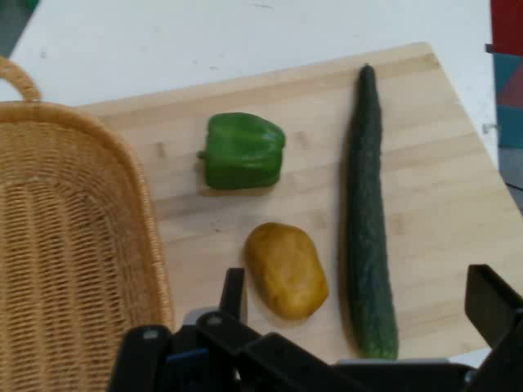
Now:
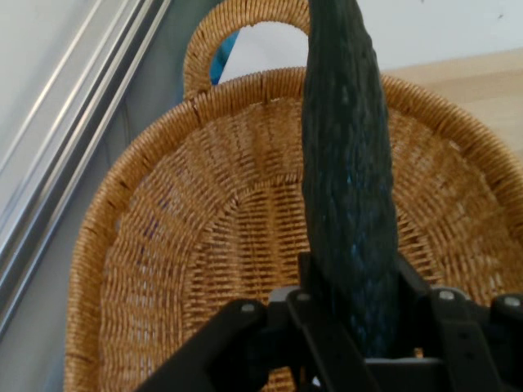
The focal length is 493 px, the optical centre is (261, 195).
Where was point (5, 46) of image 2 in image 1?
out of view
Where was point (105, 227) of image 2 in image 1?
out of view
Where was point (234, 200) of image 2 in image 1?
out of view
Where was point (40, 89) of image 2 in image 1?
out of view
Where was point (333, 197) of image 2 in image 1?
out of view
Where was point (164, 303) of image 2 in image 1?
out of view
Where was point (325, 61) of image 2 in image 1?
out of view
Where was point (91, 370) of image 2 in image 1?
out of view
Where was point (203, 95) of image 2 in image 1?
out of view
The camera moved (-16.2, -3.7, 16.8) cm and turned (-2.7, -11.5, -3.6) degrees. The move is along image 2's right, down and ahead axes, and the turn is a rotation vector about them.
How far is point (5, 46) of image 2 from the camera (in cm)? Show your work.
Match in image 1: out of view, so can't triangulate
Estimated depth ≈ 47.2 cm
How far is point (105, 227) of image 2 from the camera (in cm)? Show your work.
Match in image 1: out of view, so can't triangulate
Estimated depth ≈ 31.7 cm
